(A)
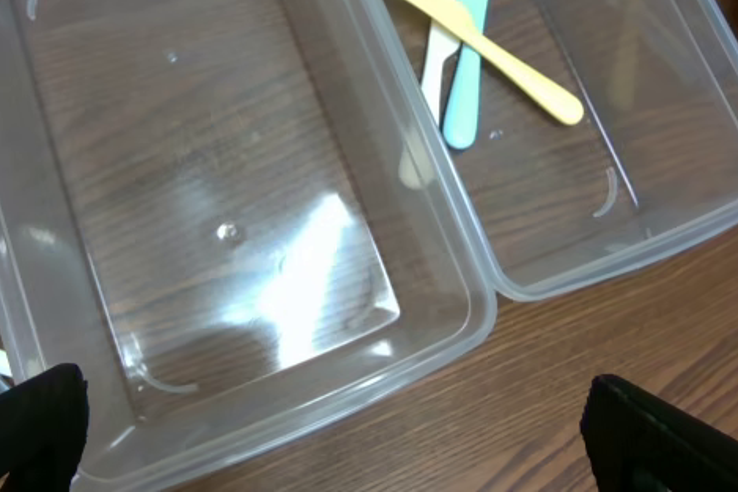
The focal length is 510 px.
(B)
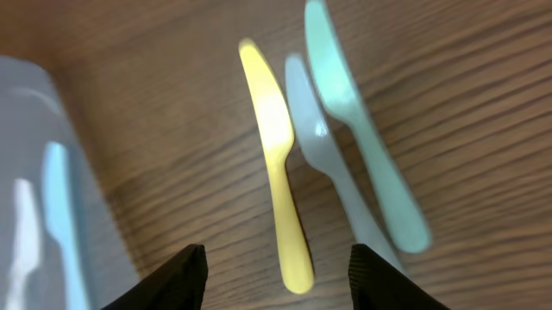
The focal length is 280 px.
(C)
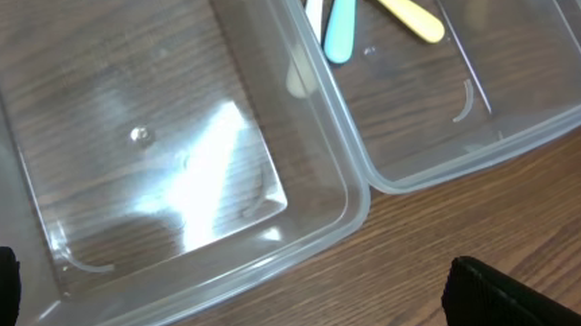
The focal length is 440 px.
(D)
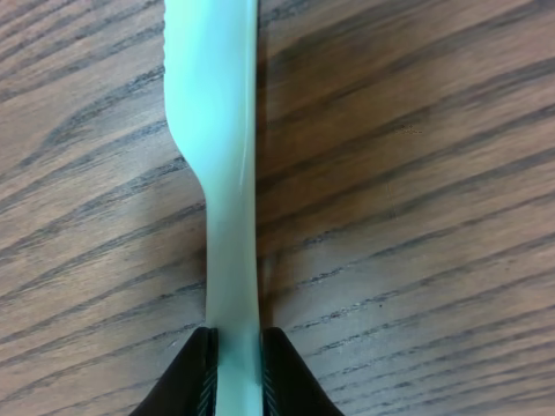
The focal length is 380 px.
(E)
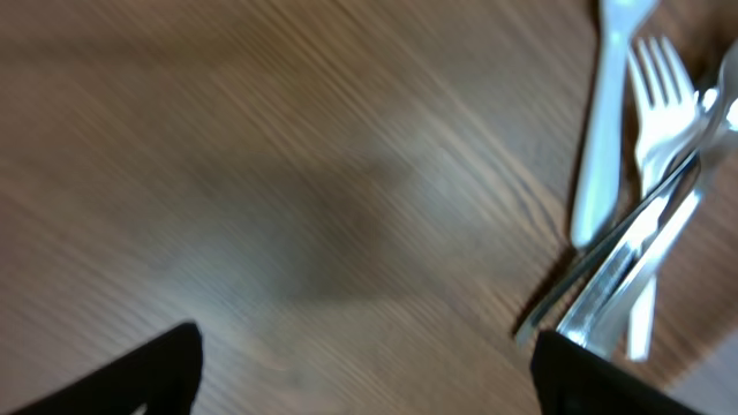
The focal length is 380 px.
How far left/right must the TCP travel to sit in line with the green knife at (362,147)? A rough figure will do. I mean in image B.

2 inches right

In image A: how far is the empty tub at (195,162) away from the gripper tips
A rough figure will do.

9 inches

